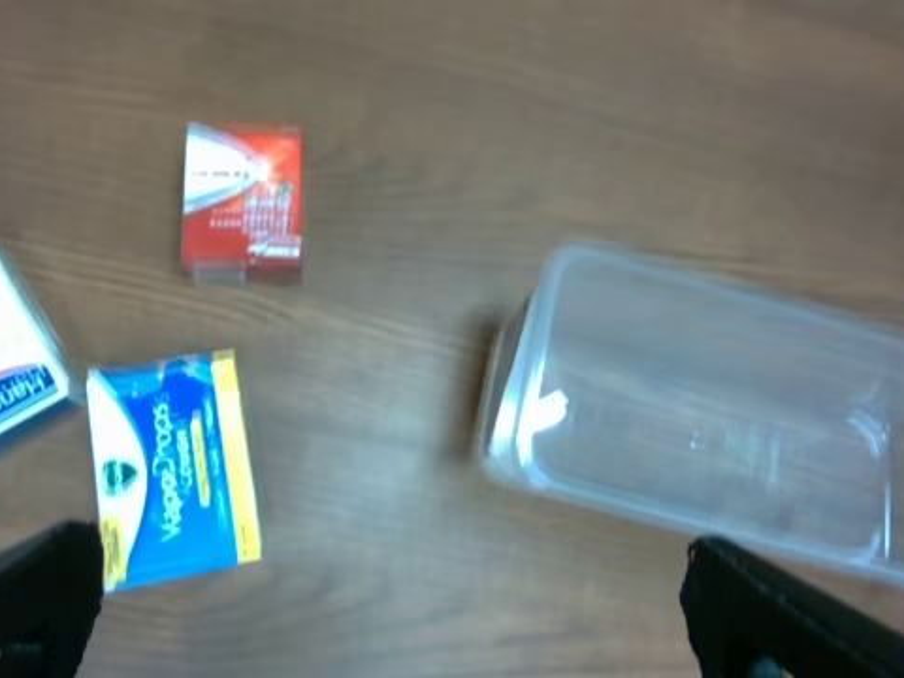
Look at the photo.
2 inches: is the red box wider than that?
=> Yep
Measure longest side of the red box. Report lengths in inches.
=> 4.0 inches
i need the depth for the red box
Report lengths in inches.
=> 14.8 inches
